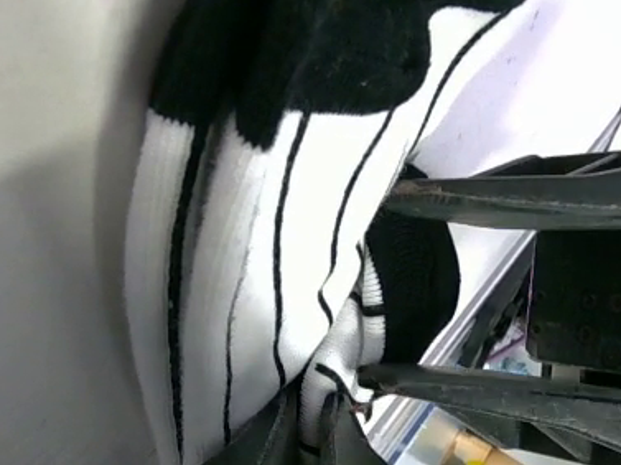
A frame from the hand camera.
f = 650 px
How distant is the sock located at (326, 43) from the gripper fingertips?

Distance is 85 mm.

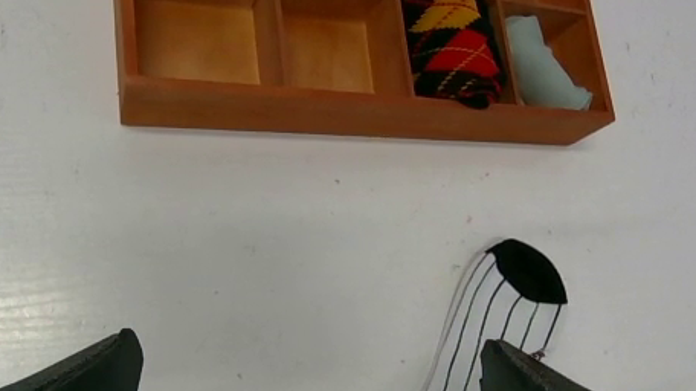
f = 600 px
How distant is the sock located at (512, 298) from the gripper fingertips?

Distance is 315 mm.

